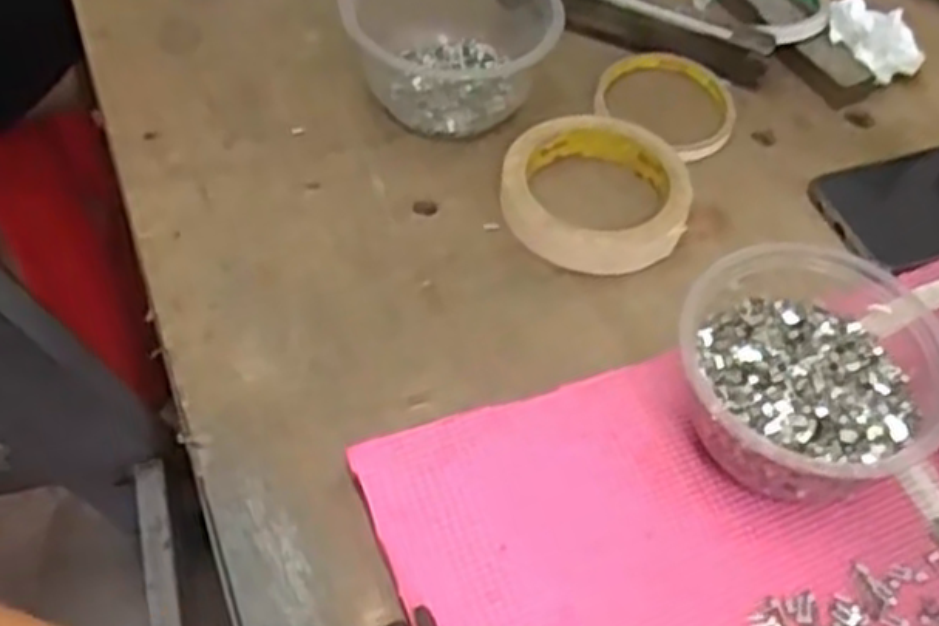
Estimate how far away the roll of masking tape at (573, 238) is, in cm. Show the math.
Edge pixels: (499, 194), (693, 194)
True size: about 10.2 cm
Size in pixels = 693 - 499 = 194 px
Focal length: about 1060 px
Depth = focal length * true size / size in pixels = 1060 * 10.2 / 194 = 55.7 cm
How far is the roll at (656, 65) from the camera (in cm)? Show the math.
Edge pixels: (604, 70), (730, 137)
True size: about 8.5 cm
Size in pixels = sqrt((730 - 604)^2 + (137 - 70)^2) = 143 px
Depth = focal length * true size / size in pixels = 1060 * 8.5 / 143 = 63.0 cm
